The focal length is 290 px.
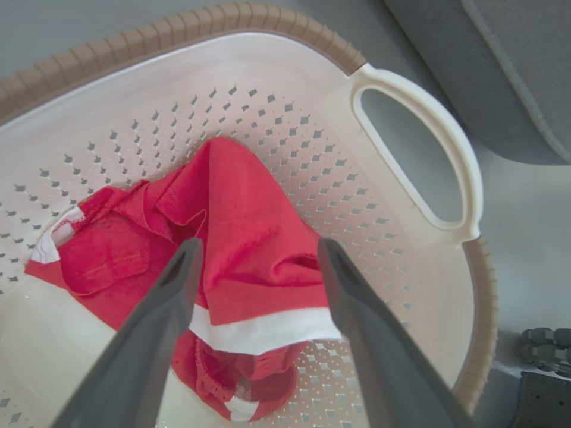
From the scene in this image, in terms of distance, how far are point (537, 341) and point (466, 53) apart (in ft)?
1.088

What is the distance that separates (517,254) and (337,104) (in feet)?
1.418

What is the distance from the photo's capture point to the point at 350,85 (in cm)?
15.1

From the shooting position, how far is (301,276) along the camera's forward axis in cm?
15.3

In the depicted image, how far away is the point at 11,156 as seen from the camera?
98 millimetres

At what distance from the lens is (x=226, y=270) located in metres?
0.153

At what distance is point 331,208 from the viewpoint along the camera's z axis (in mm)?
216

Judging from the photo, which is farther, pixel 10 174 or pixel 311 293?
pixel 311 293

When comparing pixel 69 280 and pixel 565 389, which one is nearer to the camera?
pixel 69 280

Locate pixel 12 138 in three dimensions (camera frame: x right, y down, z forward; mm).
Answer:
(-96, -26, 92)

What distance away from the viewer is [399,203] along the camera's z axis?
0.592 feet

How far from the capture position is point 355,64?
0.473 ft

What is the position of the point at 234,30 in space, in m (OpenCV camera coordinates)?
(-0.022, -0.080, 0.121)

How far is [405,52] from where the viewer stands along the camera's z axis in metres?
0.373

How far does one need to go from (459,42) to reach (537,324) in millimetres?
403

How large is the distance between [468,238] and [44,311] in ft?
0.873

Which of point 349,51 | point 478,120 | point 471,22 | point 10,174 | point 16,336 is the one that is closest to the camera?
point 10,174

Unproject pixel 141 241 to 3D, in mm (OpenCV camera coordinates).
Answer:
(-97, 19, 189)

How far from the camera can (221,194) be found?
0.162 meters

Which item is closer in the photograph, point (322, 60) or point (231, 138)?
point (322, 60)

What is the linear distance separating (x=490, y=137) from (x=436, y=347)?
29.2 cm

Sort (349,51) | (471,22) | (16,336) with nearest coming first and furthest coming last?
1. (349,51)
2. (16,336)
3. (471,22)

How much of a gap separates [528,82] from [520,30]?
0.162ft
